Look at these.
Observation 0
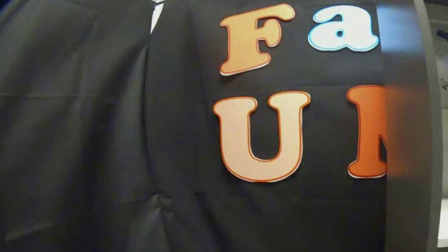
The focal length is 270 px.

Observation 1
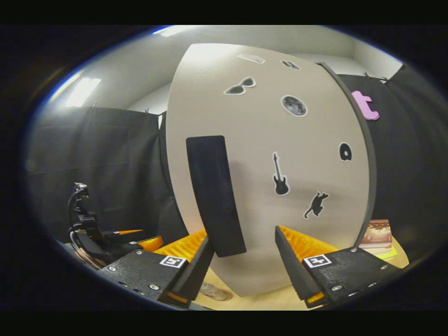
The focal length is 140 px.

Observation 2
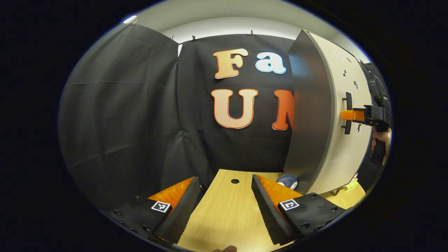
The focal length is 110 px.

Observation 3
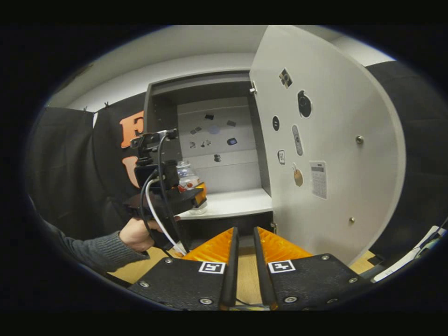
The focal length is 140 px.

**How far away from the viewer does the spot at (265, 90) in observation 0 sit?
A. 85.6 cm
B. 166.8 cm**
A

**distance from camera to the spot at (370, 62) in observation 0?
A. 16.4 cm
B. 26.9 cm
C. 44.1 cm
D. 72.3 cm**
D

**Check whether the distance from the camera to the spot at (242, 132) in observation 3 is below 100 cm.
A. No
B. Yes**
B

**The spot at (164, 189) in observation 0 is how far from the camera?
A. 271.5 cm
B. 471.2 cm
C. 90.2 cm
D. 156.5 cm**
C

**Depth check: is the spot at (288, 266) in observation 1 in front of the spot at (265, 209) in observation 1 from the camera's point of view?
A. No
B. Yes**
B

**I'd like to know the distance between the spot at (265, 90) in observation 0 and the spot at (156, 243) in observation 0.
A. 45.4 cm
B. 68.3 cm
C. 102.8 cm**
B

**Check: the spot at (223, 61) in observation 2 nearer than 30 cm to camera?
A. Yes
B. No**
B

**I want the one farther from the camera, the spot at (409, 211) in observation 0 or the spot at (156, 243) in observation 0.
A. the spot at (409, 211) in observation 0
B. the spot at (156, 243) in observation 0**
B

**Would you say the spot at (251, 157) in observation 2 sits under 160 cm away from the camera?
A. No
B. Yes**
B

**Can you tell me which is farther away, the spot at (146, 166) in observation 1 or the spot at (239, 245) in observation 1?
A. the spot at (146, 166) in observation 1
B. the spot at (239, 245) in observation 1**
A

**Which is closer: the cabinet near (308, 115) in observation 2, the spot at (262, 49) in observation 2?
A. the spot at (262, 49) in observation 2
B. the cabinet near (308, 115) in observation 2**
B

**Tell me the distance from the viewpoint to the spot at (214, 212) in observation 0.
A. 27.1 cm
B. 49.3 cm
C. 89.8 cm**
C

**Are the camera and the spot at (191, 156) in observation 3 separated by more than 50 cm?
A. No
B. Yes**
B

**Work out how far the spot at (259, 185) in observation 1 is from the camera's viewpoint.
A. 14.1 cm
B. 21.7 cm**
A

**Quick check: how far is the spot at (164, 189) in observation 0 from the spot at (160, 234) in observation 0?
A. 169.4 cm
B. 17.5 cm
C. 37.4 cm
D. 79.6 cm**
B

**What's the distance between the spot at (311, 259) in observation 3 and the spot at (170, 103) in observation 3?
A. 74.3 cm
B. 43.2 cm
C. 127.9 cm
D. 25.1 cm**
A

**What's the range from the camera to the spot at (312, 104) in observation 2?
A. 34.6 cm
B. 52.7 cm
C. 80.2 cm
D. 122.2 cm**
A

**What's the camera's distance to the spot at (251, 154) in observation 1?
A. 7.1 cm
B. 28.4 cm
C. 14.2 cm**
C

